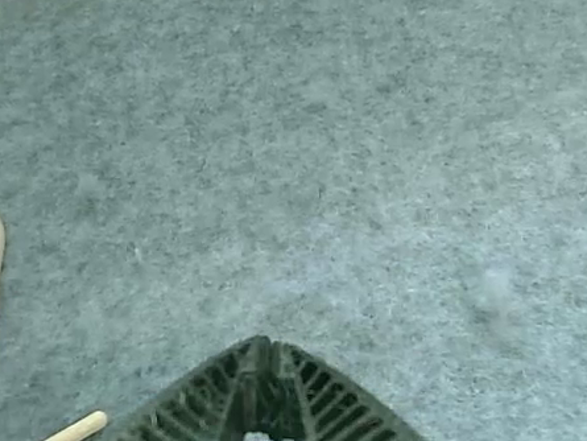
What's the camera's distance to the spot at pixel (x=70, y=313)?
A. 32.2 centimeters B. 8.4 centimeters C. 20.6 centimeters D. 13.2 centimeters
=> C
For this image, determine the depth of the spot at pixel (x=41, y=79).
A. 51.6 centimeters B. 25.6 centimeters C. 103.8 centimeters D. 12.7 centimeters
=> B
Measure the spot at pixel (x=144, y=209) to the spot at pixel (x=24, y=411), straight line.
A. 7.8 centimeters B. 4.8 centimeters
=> A
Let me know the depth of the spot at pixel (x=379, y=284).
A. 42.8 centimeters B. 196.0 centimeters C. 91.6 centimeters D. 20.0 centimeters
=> D
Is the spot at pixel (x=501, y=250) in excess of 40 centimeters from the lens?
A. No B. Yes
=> A
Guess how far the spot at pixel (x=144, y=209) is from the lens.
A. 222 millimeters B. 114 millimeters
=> A
